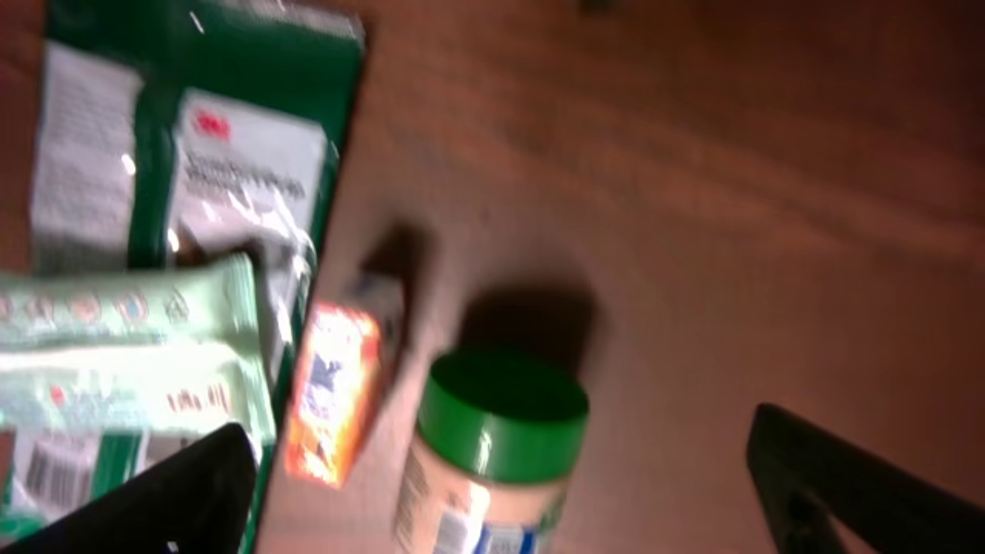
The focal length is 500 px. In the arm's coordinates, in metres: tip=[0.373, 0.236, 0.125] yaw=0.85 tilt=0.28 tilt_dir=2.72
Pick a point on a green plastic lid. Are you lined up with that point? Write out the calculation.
Green plastic lid: at (504, 407)
Going straight down, the gripper lands at: (514, 304)
Offset right in the image: about -0.002 m
Offset up in the image: about -0.025 m
Image right, in the arm's axes = (cos(yaw), sin(yaw)) = (cos(0.85), sin(0.85)) = (0.660, 0.751)
Image up, in the arm's axes = (-sin(yaw), cos(yaw)) = (-0.751, 0.660)
Move = offset right * image right + offset up * image up = -0.002 * (0.660, 0.751) + (-0.025) * (-0.751, 0.660) = (0.017, -0.018) m
New position = tip + move = (0.373, 0.236) + (0.017, -0.018) = (0.390, 0.218) m
Distance to move = sqrt(0.017^2 + (-0.018)^2) = 0.025 m
Lined up (within 0.02 m)? 0.025 >= 0.02, so no
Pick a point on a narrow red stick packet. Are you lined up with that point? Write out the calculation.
Narrow red stick packet: at (343, 371)
Going straight down, the gripper lands at: (514, 304)
Offset right in the image: about -0.061 m
Offset up in the image: about -0.015 m
Image right, in the arm's axes = (cos(yaw), sin(yaw)) = (cos(0.85), sin(0.85)) = (0.660, 0.751)
Image up, in the arm's axes = (-sin(yaw), cos(yaw)) = (-0.751, 0.660)
Move = offset right * image right + offset up * image up = -0.061 * (0.660, 0.751) + (-0.015) * (-0.751, 0.660) = (-0.029, -0.056) m
New position = tip + move = (0.373, 0.236) + (-0.029, -0.056) = (0.344, 0.180) m
Distance to move = sqrt((-0.029)^2 + (-0.056)^2) = 0.063 m
Lined up (within 0.02 m)? 0.063 >= 0.02, so no
